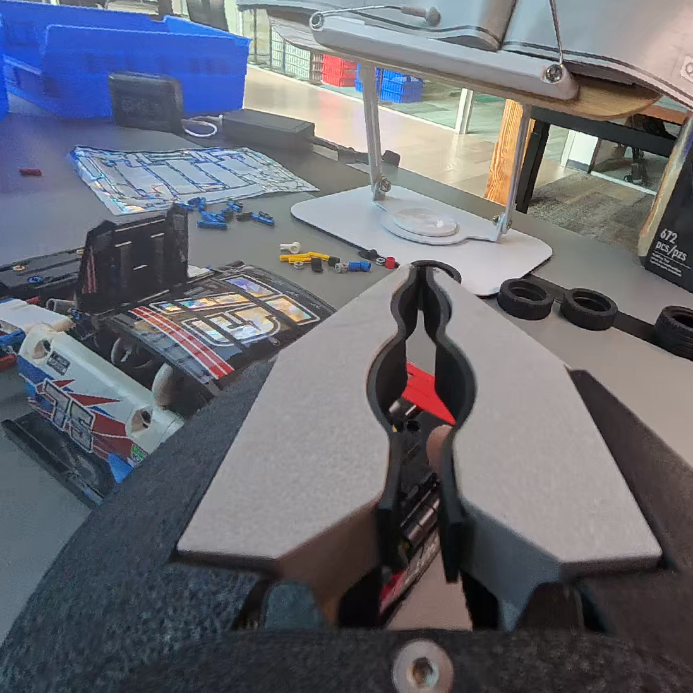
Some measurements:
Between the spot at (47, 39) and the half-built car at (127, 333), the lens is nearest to the half-built car at (127, 333).
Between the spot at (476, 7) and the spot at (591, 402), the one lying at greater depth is the spot at (476, 7).
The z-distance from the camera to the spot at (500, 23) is 12.8 in.
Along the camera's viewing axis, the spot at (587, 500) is 2.7 in out.
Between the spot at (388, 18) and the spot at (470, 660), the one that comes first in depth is the spot at (470, 660).
